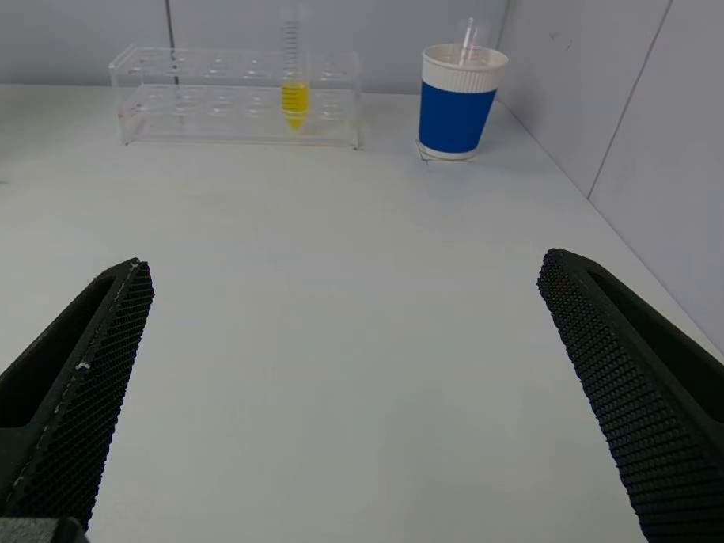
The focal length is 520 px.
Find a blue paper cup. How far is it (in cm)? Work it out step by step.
Position in the image: (458, 85)
Endpoints: (460, 159), (465, 66)
Span in the image = √((465 - 460)² + (159 - 66)²) = 93 px
Actual span ≈ 8.8 cm
Depth = focal length × actual span / span in the image = 520 × 8.8 / 93 = 49.2 cm
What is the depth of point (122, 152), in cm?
49.7
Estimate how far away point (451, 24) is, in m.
0.627
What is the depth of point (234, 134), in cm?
52.7
